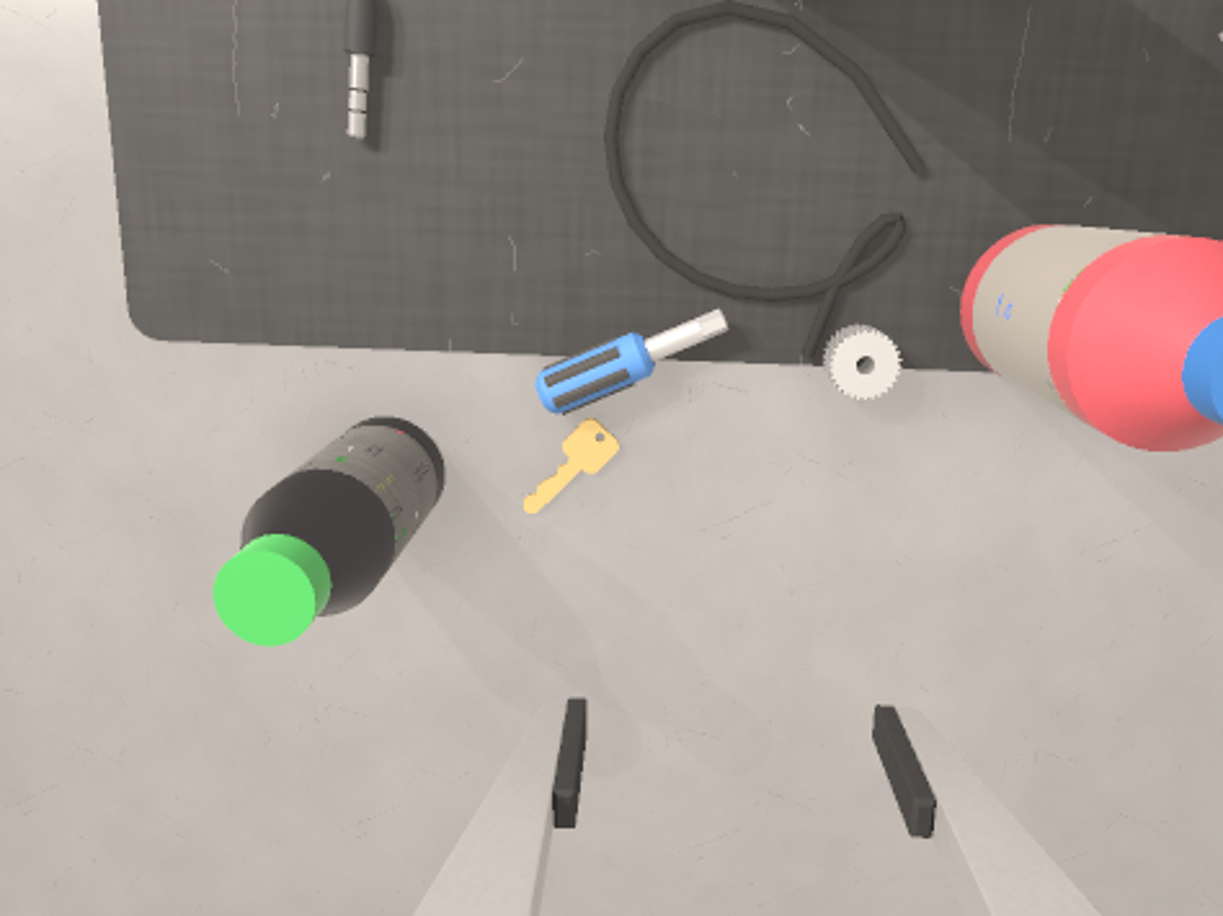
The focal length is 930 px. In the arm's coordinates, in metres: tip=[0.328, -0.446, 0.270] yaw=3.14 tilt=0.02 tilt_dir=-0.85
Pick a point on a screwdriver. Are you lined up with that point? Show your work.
Screwdriver: pixel (617, 365)
Spot straight below the gripper: (684, 347)
Offset right in the picture ≈ -0.026 m
Offset up in the picture ≈ -0.004 m
Picture right, in the arm's axes = (cos(yaw), sin(yaw)) = (cos(3.14), sin(3.14)) = (-1.000, 0.002)
Picture up, in the arm's axes = (-sin(yaw), cos(yaw)) = (-0.002, -1.000)
Move = offset right × picture right + offset up × picture up = -0.026 × (-1.000, 0.002) + (-0.004) × (-0.002, -1.000) = (0.026, 0.004) m
New position = tip + move = (0.328, -0.446) + (0.026, 0.004) = (0.354, -0.442) m
Distance to move = √(0.026² + 0.004²) = 0.026 m
Lined up (within 0.02 m)? 0.026 ≥ 0.02, so no
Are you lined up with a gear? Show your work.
Gear: pixel (873, 367)
Spot straight below the gripper: (684, 347)
Offset right in the picture ≈ 0.072 m
Offset up in the picture ≈ -0.005 m
Picture right, in the arm's axes = (cos(yaw), sin(yaw)) = (cos(3.14), sin(3.14)) = (-1.000, 0.002)
Picture up, in the arm's axes = (-sin(yaw), cos(yaw)) = (-0.002, -1.000)
Move = offset right × picture right + offset up × picture up = 0.072 × (-1.000, 0.002) + (-0.005) × (-0.002, -1.000) = (-0.072, 0.005) m
New position = tip + move = (0.328, -0.446) + (-0.072, 0.005) = (0.256, -0.441) m
Distance to move = √((-0.072)² + 0.005²) = 0.072 m
Lined up (within 0.02 m)? 0.072 ≥ 0.02, so no
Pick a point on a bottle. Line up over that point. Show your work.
Bottle: pixel (328, 530)
Spot straight below the gripper: (684, 347)
Offset right in the picture ≈ -0.112 m
Offset up in the picture ≈ -0.042 m
Picture right, in the arm's axes = (cos(yaw), sin(yaw)) = (cos(3.14), sin(3.14)) = (-1.000, 0.002)
Picture up, in the arm's axes = (-sin(yaw), cos(yaw)) = (-0.002, -1.000)
Move = offset right × picture right + offset up × picture up = -0.112 × (-1.000, 0.002) + (-0.042) × (-0.002, -1.000) = (0.112, 0.042) m
New position = tip + move = (0.328, -0.446) + (0.112, 0.042) = (0.440, -0.404) m
Distance to move = √(0.112² + 0.042²) = 0.120 m
Already lined up (within 0.02 m)? 0.120 ≥ 0.02, so no
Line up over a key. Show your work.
Key: pixel (579, 460)
Spot straight below the gripper: (684, 347)
Offset right in the picture ≈ -0.043 m
Offset up in the picture ≈ -0.048 m
Picture right, in the arm's axes = (cos(yaw), sin(yaw)) = (cos(3.14), sin(3.14)) = (-1.000, 0.002)
Picture up, in the arm's axes = (-sin(yaw), cos(yaw)) = (-0.002, -1.000)
Move = offset right × picture right + offset up × picture up = -0.043 × (-1.000, 0.002) + (-0.048) × (-0.002, -1.000) = (0.043, 0.048) m
New position = tip + move = (0.328, -0.446) + (0.043, 0.048) = (0.371, -0.398) m
Distance to move = √(0.043² + 0.048²) = 0.064 m
Already lined up (within 0.02 m)? 0.064 ≥ 0.02, so no
